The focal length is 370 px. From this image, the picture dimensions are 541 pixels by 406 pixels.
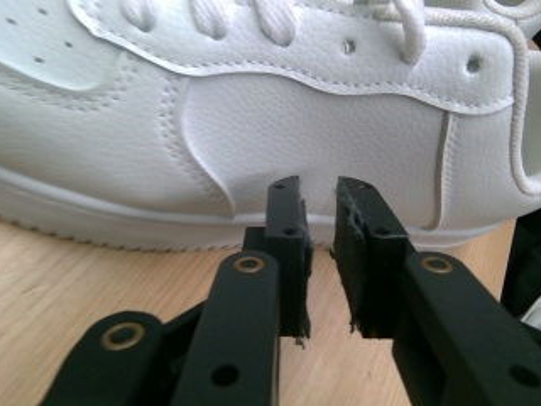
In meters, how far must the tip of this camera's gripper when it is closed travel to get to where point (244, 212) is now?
0.022

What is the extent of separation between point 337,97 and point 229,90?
0.027 meters

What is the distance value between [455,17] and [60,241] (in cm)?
13.3

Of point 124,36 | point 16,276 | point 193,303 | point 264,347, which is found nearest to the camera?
point 264,347

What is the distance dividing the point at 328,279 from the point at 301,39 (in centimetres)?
11.0

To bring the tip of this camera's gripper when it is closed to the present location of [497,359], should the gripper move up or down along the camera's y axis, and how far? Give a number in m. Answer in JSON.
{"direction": "down", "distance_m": 0.020}

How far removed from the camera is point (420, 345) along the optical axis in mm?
69

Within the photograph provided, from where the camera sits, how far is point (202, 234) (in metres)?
0.125

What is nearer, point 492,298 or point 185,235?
point 492,298

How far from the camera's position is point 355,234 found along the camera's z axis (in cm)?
8.5

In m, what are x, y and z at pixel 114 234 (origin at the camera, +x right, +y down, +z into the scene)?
(-0.052, 0.010, 0.124)

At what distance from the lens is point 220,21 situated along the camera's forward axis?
78mm

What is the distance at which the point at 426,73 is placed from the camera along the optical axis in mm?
89

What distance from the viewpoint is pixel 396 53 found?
0.086m

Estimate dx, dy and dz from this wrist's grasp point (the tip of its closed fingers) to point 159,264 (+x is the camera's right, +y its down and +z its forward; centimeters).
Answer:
(-5.4, 2.0, 2.3)

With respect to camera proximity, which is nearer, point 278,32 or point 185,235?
point 278,32

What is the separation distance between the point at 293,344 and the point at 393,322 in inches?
2.91

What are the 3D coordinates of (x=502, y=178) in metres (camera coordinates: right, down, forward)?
(0.071, -0.008, 0.109)

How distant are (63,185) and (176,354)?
0.053 metres

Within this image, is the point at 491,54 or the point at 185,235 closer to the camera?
the point at 491,54

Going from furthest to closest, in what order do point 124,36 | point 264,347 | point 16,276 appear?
point 16,276 → point 124,36 → point 264,347

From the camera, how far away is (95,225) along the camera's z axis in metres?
0.112

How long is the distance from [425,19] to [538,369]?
0.249 feet

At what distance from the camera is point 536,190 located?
0.440 feet

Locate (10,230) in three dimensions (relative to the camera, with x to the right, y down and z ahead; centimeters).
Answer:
(-8.2, 0.9, 11.8)

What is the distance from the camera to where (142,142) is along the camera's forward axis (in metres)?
0.088

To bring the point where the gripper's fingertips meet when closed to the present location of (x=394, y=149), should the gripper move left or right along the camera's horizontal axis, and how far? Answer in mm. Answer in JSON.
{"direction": "right", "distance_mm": 21}
